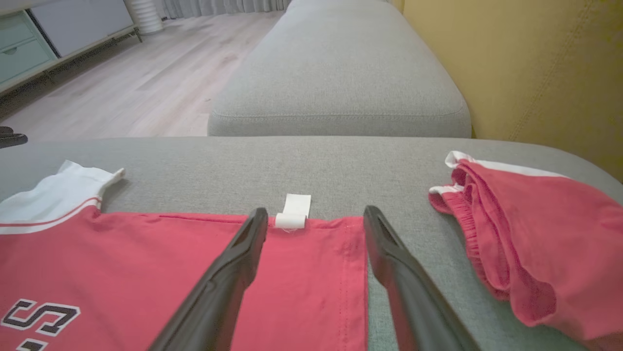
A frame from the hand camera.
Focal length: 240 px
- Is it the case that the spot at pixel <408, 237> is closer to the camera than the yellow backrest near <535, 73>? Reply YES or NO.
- YES
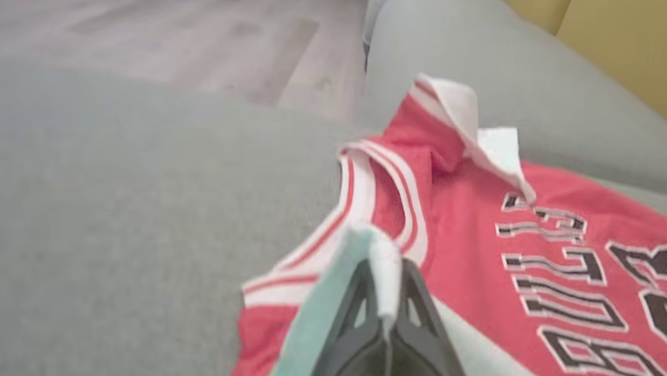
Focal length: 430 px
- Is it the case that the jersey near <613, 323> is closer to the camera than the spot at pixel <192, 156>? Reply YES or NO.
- YES
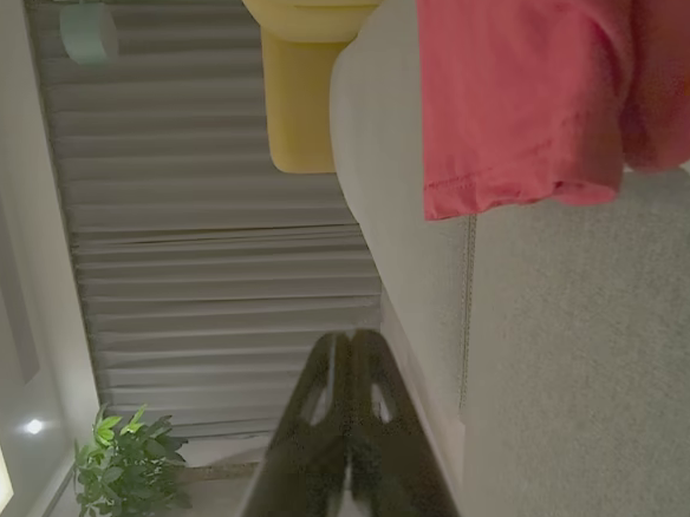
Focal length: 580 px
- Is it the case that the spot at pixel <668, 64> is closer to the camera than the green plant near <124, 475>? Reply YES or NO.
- YES
